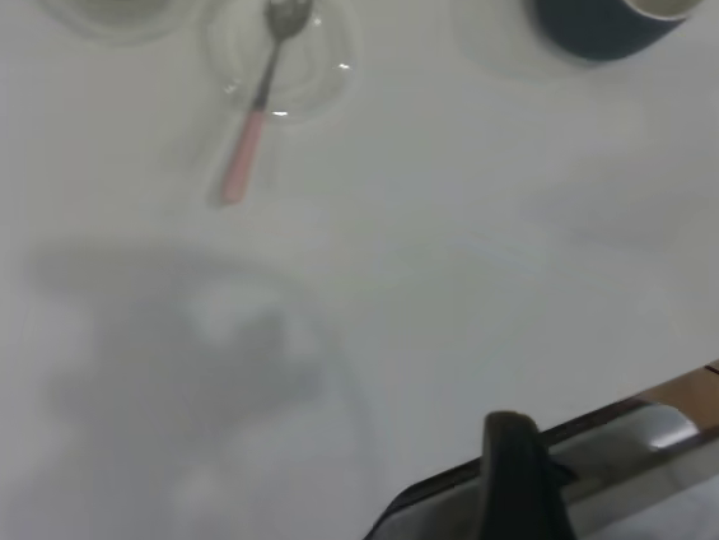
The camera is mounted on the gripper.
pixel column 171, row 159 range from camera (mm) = 478
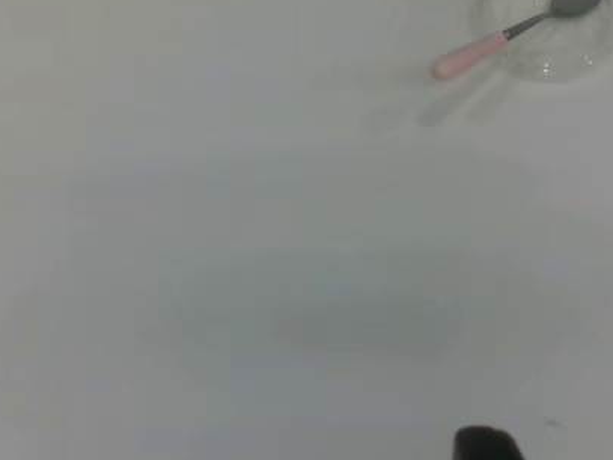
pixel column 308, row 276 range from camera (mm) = 509
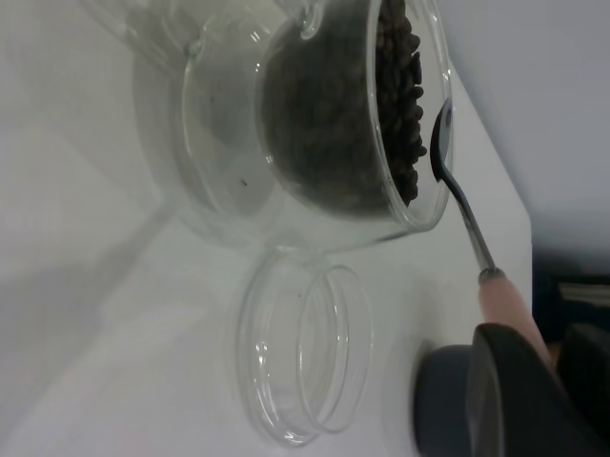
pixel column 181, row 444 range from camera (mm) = 206
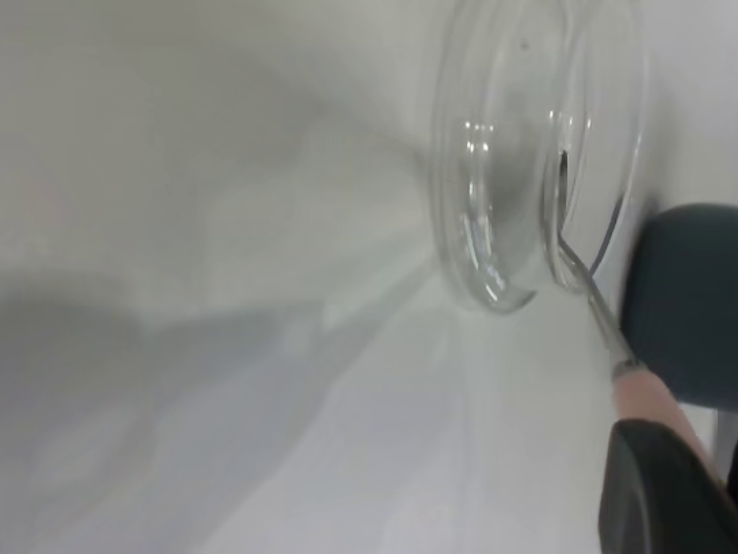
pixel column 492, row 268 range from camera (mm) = 227
